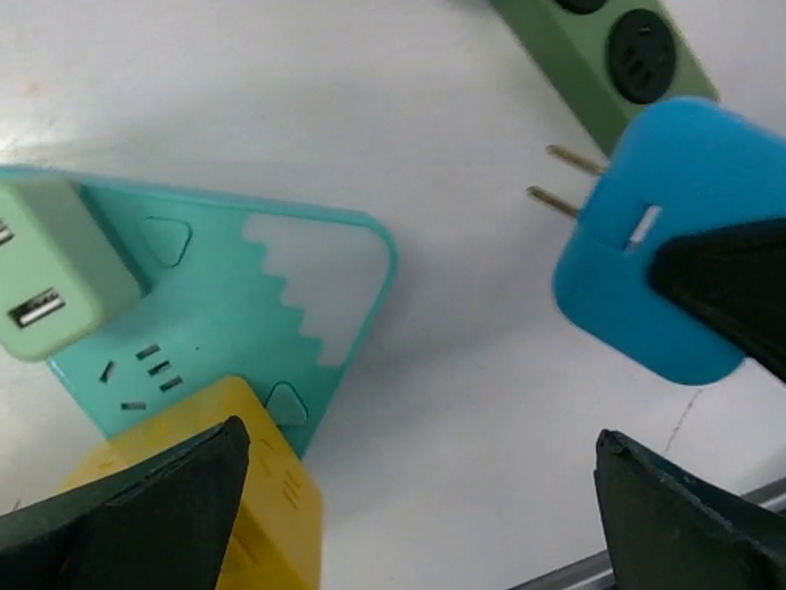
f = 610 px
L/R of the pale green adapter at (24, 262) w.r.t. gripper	left
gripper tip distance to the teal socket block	93 mm
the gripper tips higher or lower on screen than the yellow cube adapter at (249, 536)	higher
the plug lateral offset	right by 72 mm
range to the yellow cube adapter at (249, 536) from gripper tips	50 mm
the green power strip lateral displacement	right by 74 mm
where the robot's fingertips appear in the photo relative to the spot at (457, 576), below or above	above
